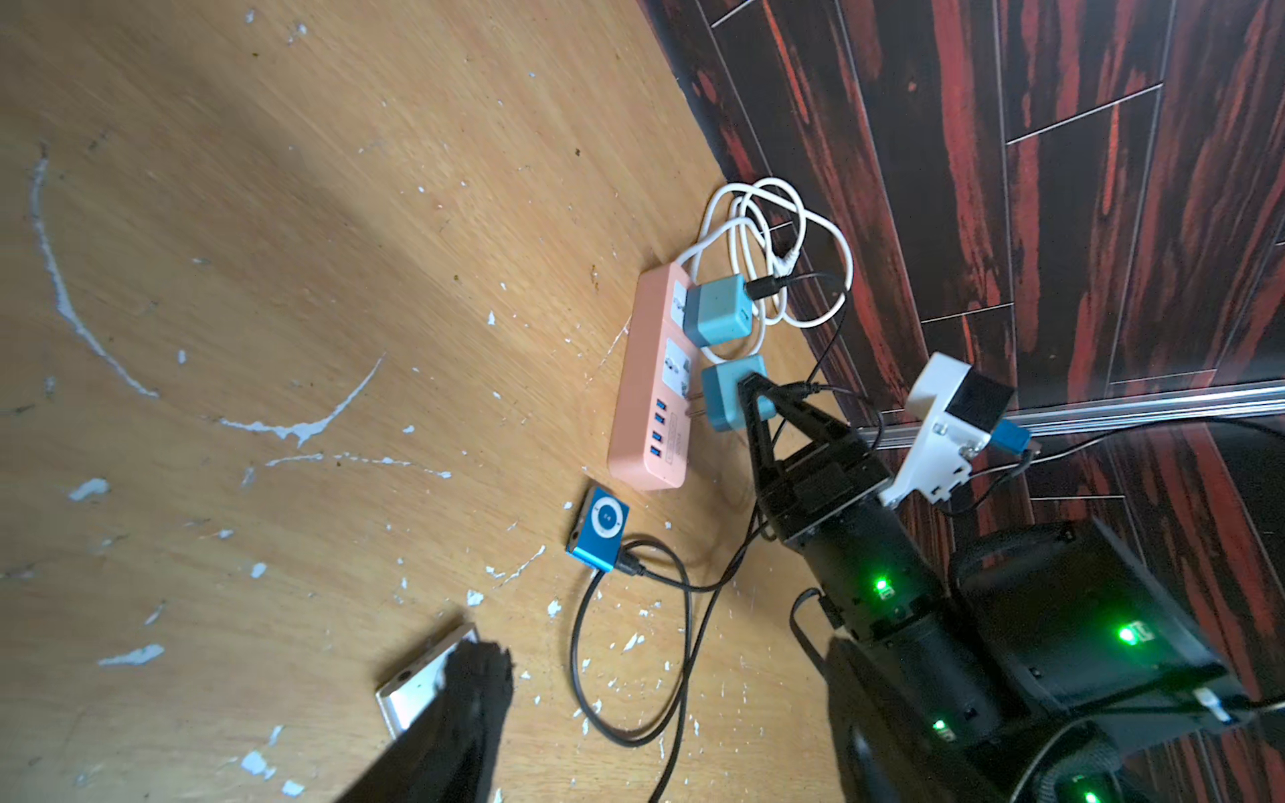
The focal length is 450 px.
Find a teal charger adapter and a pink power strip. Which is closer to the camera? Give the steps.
Teal charger adapter: at (720, 308), depth ≈ 33.2 cm
Pink power strip: at (653, 422), depth ≈ 29.9 cm
Depths: 29.9 < 33.2
Closer to the camera: pink power strip
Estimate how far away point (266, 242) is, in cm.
16.6
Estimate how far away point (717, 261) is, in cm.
47.1
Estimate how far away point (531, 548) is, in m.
0.243
